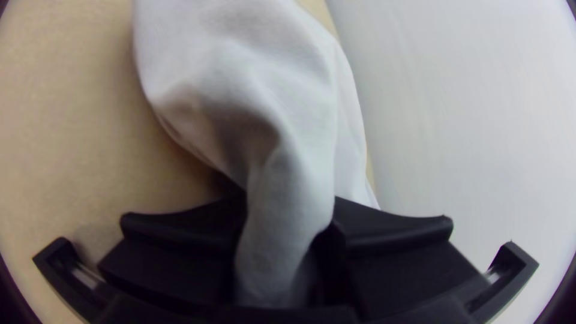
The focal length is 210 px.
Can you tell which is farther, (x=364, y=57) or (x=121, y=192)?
(x=364, y=57)

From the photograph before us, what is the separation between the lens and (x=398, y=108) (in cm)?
29.3

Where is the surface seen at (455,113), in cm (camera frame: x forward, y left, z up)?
(23.9, -25.8, 3.8)

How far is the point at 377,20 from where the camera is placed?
28.4cm

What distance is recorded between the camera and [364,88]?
31.8 centimetres

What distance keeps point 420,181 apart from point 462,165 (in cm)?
8.0

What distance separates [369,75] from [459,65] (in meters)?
0.158

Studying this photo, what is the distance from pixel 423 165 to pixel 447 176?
0.049 metres

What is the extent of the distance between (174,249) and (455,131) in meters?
0.354

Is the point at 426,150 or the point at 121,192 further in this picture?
the point at 426,150

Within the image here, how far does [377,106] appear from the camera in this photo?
1.020 ft

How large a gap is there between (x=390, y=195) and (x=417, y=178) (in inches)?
2.26

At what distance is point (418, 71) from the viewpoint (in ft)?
0.869

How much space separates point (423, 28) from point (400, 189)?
272mm

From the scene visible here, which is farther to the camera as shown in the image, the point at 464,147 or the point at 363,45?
the point at 363,45

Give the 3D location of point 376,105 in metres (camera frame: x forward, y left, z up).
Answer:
(0.311, -0.143, 0.053)

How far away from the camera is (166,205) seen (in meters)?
0.065

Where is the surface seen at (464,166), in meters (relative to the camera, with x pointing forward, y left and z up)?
(0.237, -0.281, -0.046)

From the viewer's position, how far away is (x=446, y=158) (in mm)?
256

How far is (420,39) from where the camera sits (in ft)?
0.827

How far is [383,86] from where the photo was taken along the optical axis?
301 millimetres
